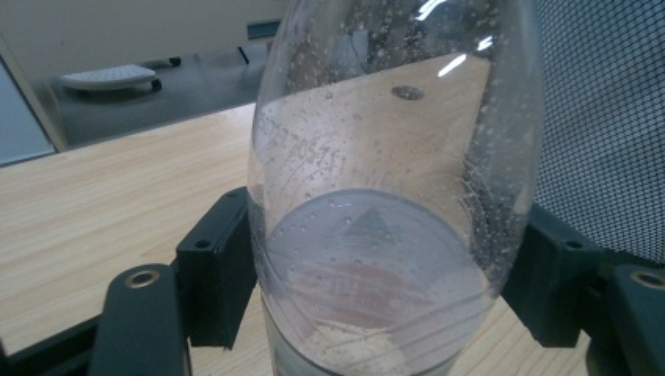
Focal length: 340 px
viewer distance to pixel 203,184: 32.7 cm.
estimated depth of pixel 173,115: 160.4 cm.
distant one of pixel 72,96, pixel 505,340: Pixel 72,96.
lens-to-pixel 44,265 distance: 24.7 cm.
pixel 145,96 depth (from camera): 172.7 cm.
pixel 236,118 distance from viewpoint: 42.3 cm.
